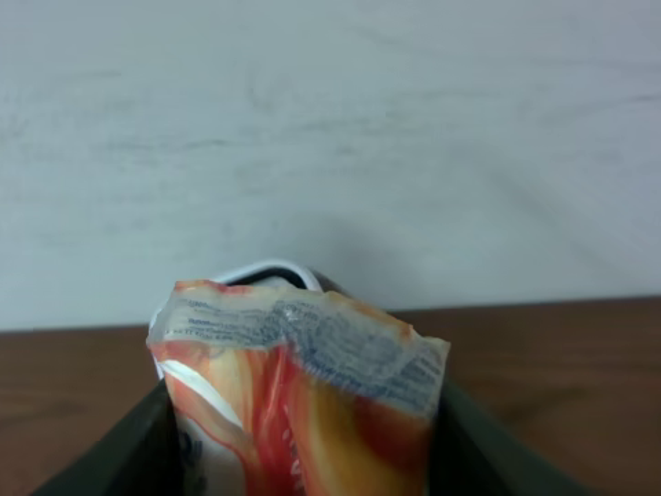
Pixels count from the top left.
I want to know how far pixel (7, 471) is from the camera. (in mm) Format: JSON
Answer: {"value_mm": 243}
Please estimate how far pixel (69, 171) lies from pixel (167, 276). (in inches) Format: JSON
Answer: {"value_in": 3.4}
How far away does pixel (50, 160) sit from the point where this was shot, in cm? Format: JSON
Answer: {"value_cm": 22.7}
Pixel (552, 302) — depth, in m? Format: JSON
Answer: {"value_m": 0.317}
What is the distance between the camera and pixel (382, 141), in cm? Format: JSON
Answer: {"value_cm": 22.7}
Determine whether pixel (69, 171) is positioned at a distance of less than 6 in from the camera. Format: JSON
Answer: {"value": false}
